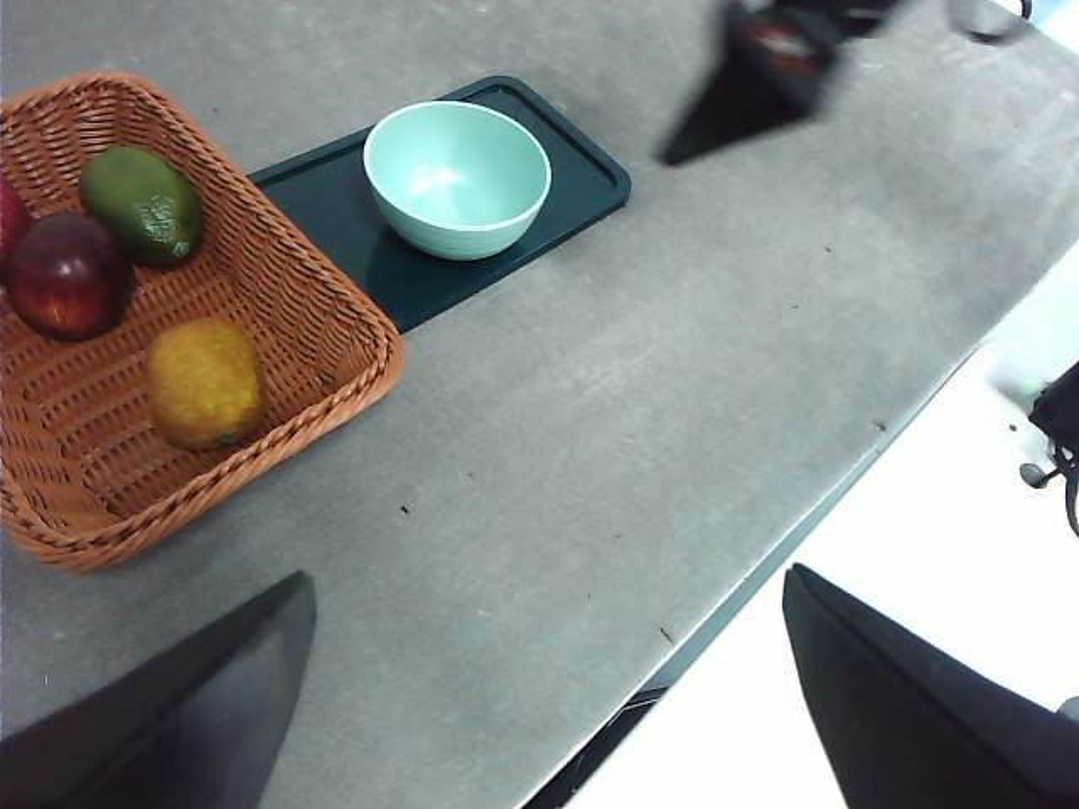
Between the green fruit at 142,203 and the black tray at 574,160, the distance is 31 cm.
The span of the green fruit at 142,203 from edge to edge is 5 cm.
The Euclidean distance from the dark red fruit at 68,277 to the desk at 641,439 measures 33 cm.
